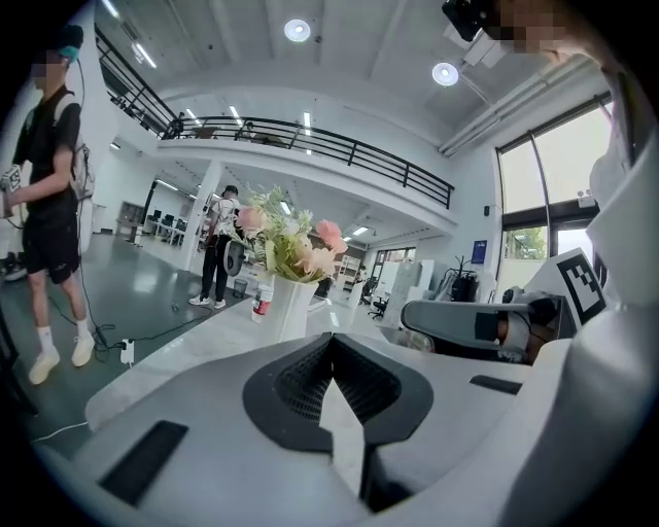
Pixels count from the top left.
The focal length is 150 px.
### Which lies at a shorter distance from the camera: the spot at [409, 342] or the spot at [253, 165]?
the spot at [409, 342]

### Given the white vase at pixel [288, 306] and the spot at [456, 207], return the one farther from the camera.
the spot at [456, 207]

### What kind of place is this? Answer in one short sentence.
It is a large, bright indoor workspace with a high ceiling and a railed upper level.

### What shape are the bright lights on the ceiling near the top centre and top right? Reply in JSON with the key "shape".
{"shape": "round"}

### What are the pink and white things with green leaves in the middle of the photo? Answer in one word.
Flowers

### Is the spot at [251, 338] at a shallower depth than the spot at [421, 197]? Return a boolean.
true

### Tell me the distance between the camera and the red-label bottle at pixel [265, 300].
0.51 metres

